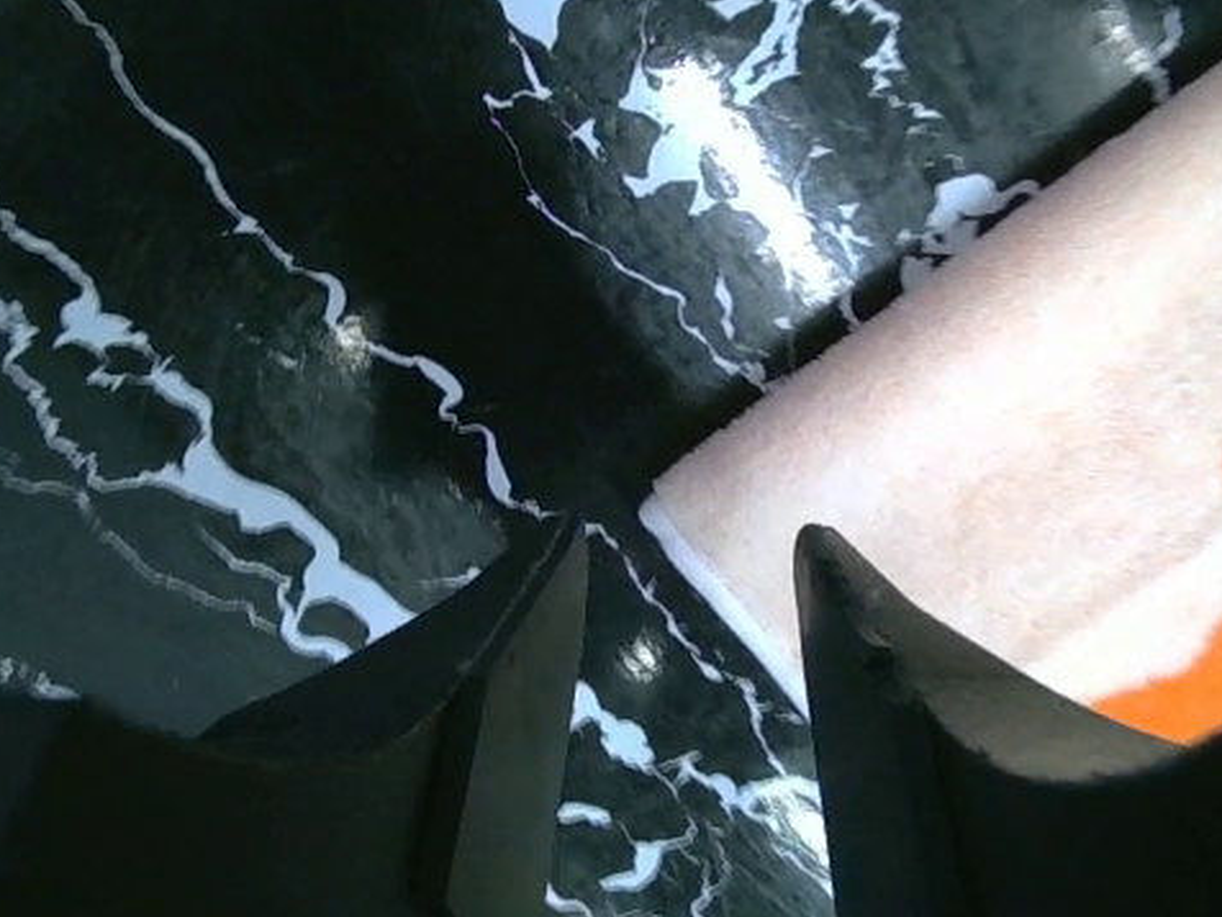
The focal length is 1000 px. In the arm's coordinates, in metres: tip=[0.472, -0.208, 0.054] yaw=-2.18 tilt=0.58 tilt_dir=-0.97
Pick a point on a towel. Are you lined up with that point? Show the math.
Towel: at (1179, 443)
Going straight down, the gripper lands at: (646, 457)
Error right in the image ~ 0.107 m
Error up in the image ~ -0.002 m
Image right, in the arm's axes = (cos(yaw), sin(yaw)) = (cos(-2.18), sin(-2.18)) = (-0.572, -0.820)
Image up, in the arm's axes = (-sin(yaw), cos(yaw)) = (0.820, -0.572)
Move = error right * image right + error up * image up = 0.107 * (-0.572, -0.820) + (-0.002) * (0.820, -0.572) = (-0.063, -0.087) m
Goal = tip + move = (0.472, -0.208) + (-0.063, -0.087) = (0.409, -0.295) m
Length of the move = sqrt((-0.063)**2 + (-0.087)**2) = 0.107 m
Lined up (within 0.02 m)? 0.107 >= 0.02, so no
